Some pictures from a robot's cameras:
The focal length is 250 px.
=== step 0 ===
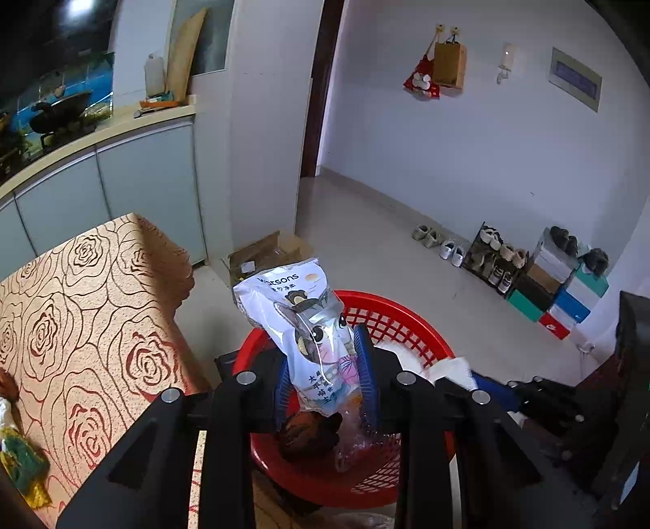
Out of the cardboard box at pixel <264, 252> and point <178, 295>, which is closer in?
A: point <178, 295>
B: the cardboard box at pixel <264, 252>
A
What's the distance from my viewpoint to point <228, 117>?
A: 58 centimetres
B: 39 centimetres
A
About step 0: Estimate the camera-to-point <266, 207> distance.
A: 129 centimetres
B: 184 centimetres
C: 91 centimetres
C
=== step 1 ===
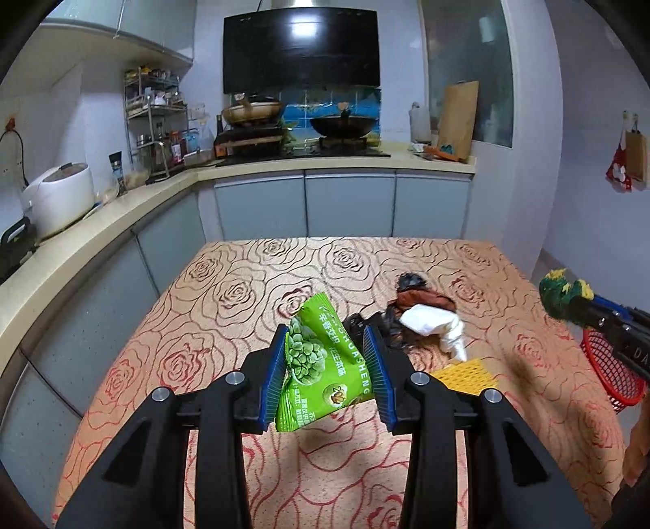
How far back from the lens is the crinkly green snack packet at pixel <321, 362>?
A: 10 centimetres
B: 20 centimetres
A
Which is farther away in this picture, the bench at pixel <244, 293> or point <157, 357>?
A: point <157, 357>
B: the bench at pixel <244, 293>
B
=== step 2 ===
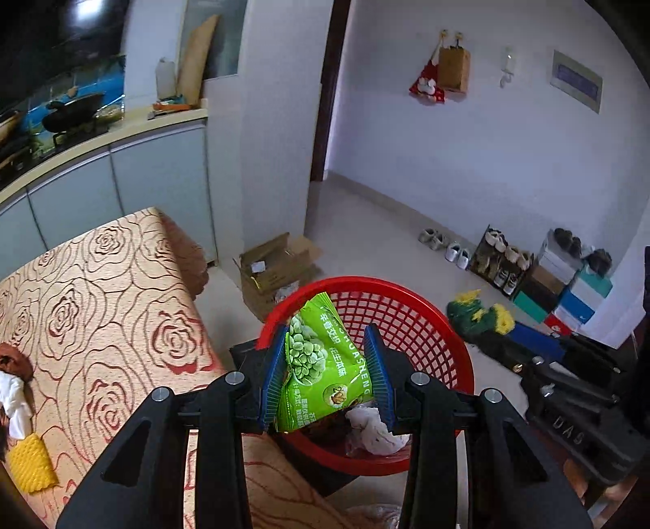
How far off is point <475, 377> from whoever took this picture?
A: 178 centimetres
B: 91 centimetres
B
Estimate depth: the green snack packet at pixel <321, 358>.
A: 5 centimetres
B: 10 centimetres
B
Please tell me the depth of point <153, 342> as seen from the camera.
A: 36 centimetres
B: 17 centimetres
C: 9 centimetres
B
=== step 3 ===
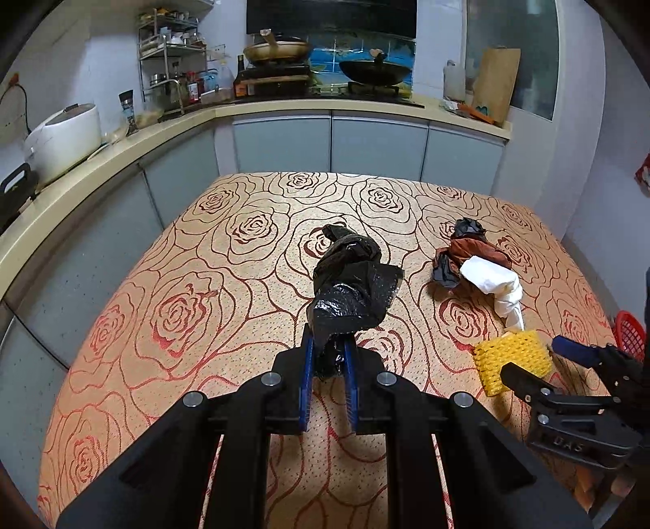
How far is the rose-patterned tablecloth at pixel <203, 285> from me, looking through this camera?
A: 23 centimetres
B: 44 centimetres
A
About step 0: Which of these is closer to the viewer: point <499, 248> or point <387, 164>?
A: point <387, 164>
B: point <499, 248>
B
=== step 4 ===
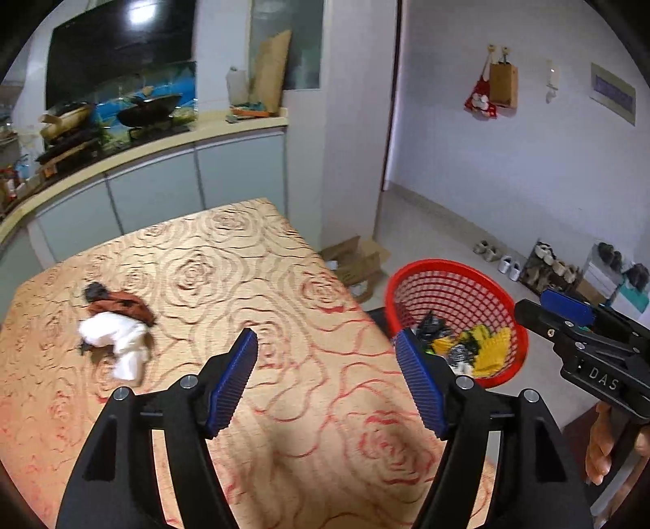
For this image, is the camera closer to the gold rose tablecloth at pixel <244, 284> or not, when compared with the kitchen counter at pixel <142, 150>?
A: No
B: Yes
B
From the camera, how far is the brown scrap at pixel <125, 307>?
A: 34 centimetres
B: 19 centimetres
B
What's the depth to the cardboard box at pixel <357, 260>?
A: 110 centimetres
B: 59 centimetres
A
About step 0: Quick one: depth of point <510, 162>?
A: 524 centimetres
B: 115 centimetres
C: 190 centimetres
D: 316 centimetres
B
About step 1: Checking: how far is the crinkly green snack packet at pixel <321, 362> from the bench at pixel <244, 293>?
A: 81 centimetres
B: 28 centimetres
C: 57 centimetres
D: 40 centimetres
B
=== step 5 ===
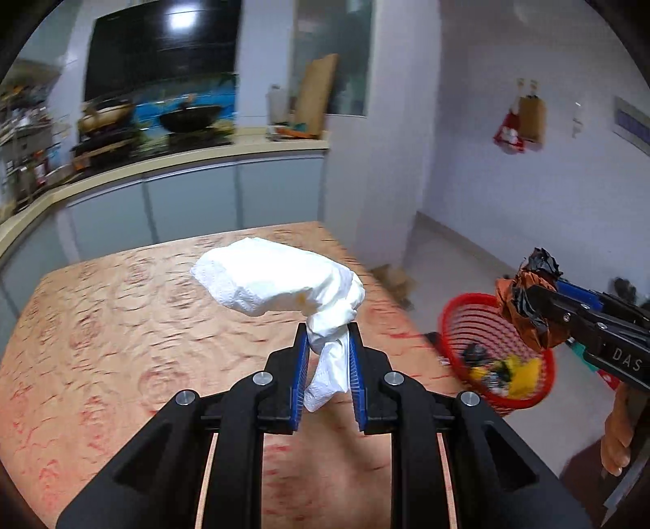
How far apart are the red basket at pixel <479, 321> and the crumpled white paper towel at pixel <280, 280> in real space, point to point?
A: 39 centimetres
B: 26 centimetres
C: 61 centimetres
A
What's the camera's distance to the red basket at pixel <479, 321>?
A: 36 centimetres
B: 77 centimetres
A
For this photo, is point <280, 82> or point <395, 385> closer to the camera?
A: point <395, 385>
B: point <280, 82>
A
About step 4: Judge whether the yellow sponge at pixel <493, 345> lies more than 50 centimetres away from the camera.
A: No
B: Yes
A
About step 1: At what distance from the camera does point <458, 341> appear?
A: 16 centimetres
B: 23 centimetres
B
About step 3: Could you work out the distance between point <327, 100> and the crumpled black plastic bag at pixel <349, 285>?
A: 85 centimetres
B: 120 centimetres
A
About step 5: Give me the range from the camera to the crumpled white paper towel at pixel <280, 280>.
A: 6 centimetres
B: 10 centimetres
B
